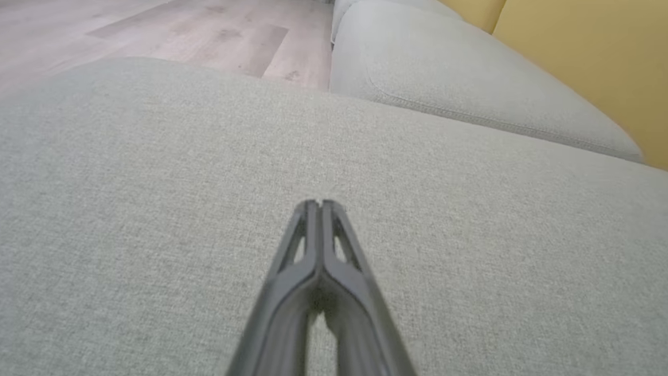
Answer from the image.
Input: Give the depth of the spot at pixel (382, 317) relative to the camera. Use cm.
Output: Estimated at 6.9 cm.
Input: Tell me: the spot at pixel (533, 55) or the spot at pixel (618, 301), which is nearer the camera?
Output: It's the spot at pixel (618, 301).
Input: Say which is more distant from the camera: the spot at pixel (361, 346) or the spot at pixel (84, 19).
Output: Farther: the spot at pixel (84, 19)
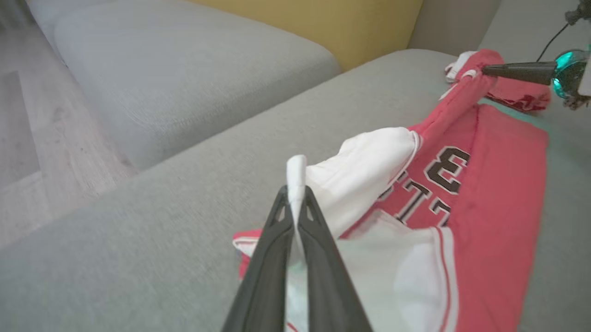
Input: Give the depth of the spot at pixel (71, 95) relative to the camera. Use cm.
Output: Estimated at 108.8 cm.
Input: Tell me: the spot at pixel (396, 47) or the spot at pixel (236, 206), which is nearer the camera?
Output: It's the spot at pixel (236, 206).
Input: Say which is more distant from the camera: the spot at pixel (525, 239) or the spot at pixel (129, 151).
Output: Farther: the spot at pixel (129, 151)
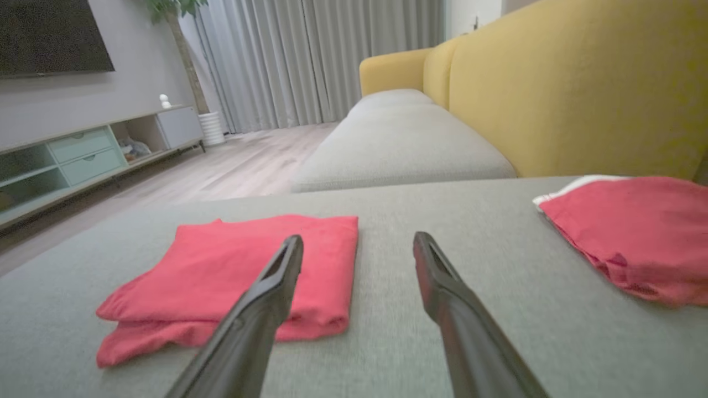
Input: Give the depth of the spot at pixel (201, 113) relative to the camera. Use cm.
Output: Estimated at 317.9 cm.
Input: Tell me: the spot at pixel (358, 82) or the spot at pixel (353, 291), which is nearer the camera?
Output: It's the spot at pixel (353, 291).
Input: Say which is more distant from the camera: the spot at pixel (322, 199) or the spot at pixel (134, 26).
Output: Farther: the spot at pixel (134, 26)
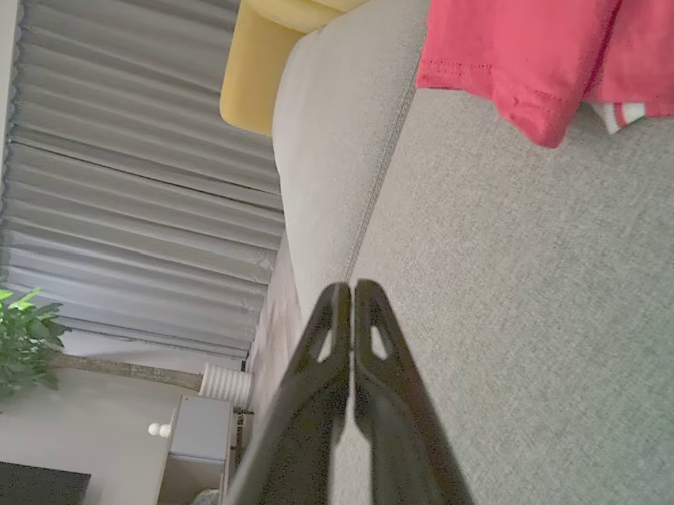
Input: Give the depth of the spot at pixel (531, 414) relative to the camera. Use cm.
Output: Estimated at 17.7 cm.
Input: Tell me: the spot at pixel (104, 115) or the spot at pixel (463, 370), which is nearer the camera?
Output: It's the spot at pixel (463, 370).
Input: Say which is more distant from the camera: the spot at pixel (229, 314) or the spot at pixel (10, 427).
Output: Farther: the spot at pixel (229, 314)
